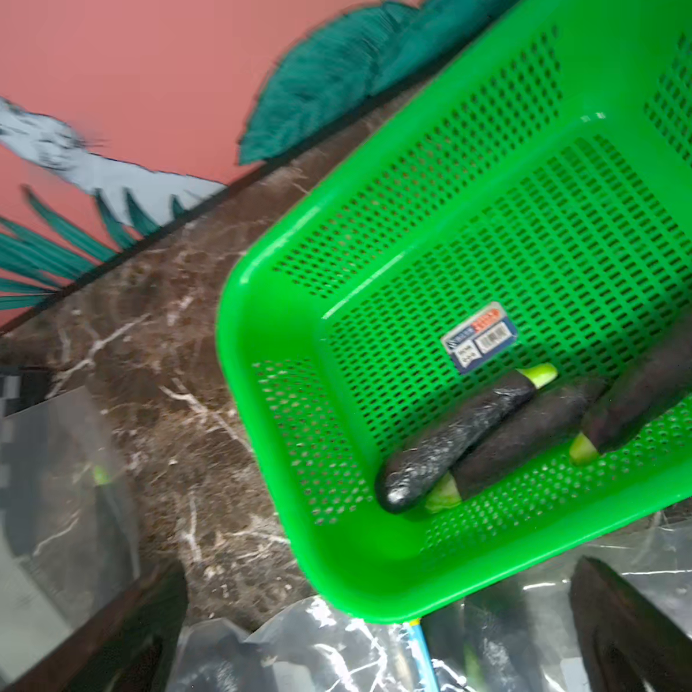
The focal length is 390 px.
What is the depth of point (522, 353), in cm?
31.0
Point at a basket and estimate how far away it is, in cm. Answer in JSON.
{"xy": [283, 419], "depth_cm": 30.2}
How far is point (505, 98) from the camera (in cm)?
26.6
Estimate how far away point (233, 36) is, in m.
0.325
